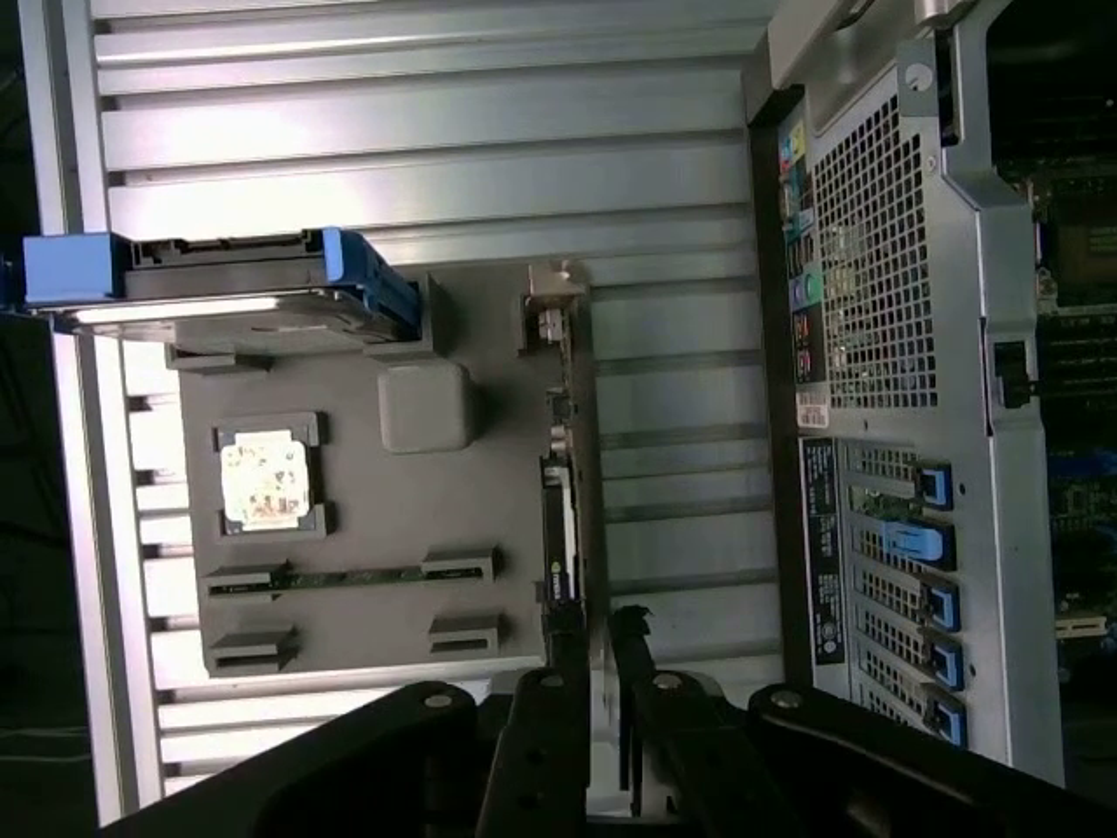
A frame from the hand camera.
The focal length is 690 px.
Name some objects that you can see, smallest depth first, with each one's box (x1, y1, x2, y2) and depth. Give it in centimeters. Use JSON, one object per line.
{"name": "silver computer case", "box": [766, 0, 1063, 782], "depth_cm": 23.0}
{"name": "CPU chip", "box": [220, 429, 311, 532], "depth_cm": 34.3}
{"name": "gray plastic board", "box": [182, 265, 562, 672], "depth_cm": 36.0}

